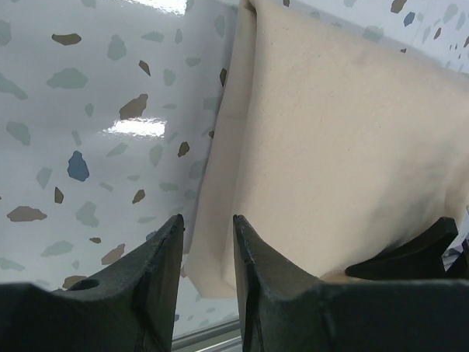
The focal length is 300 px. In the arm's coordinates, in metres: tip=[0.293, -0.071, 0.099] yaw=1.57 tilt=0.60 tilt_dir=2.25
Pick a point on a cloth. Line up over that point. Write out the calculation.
Cloth: at (340, 151)
Going straight down, the gripper lands at: (154, 151)
Error right in the picture ≈ 0.113 m
Error up in the picture ≈ 0.003 m
Picture right, in the arm's axes = (cos(yaw), sin(yaw)) = (cos(1.57), sin(1.57)) = (0.001, 1.000)
Picture up, in the arm's axes = (-sin(yaw), cos(yaw)) = (-1.000, 0.001)
Move = error right × picture right + error up × picture up = 0.113 × (0.001, 1.000) + 0.003 × (-1.000, 0.001) = (-0.003, 0.113) m
New position = tip + move = (0.293, -0.071) + (-0.003, 0.113) = (0.290, 0.042) m
Distance to move = √((-0.003)² + 0.113²) = 0.113 m
Already lined up (within 0.02 m)? 0.113 ≥ 0.02, so no
